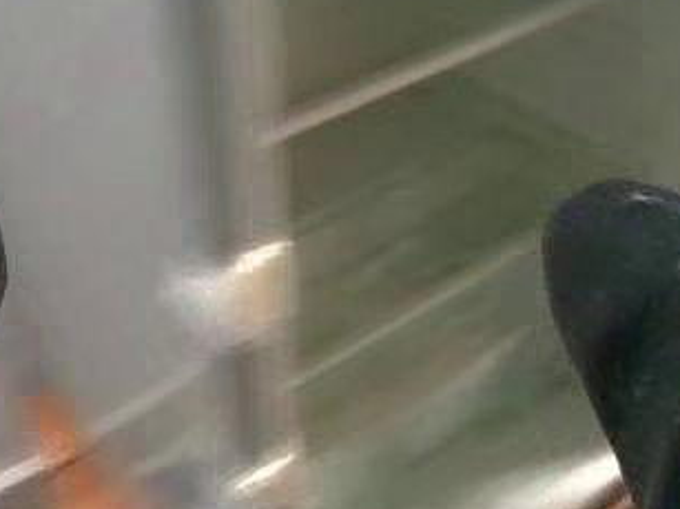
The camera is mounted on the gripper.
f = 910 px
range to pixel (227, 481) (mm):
446
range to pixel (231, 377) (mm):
383
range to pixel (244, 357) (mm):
372
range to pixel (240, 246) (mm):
335
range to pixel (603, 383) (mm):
93
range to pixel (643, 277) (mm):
85
